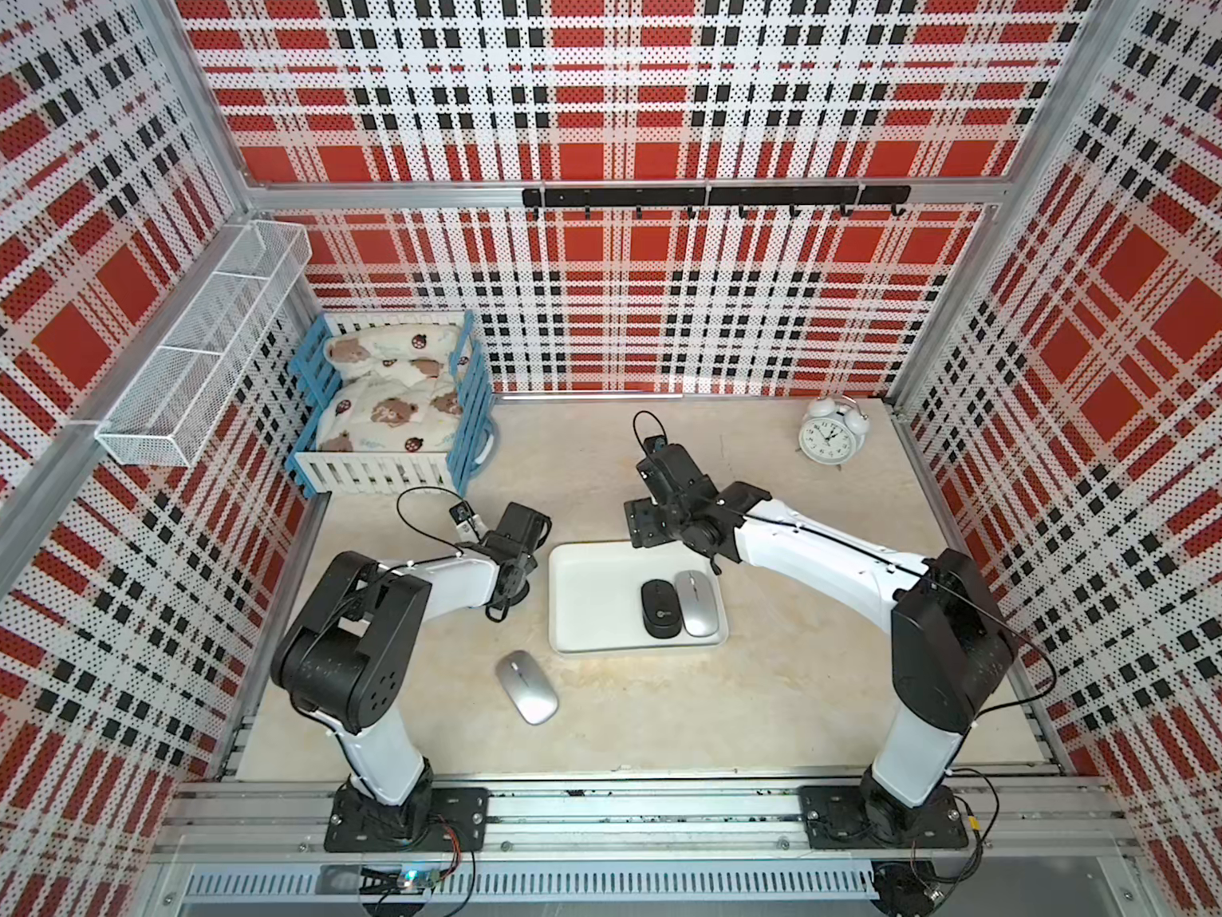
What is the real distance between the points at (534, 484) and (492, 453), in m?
0.105
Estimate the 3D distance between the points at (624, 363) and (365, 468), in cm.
55.5
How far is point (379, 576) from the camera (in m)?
0.539
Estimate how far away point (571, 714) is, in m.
0.836
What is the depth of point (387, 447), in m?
1.051
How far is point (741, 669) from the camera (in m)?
0.885
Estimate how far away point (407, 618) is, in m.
0.494
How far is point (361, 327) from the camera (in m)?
1.124
